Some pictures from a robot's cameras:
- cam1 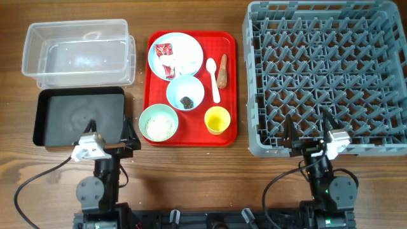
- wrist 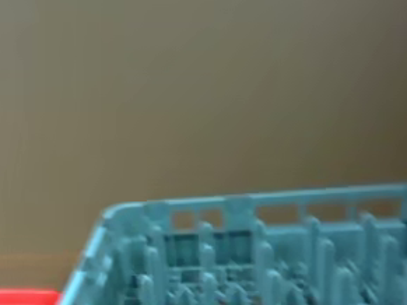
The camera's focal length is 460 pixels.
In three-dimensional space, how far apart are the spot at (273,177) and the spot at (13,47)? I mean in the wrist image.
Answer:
Close to 384 mm.
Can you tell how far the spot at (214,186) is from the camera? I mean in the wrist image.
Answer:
The spot at (214,186) sits about 627 mm away.
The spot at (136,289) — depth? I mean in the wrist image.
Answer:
521 mm from the camera.
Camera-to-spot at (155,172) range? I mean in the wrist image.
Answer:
Roughly 620 mm.
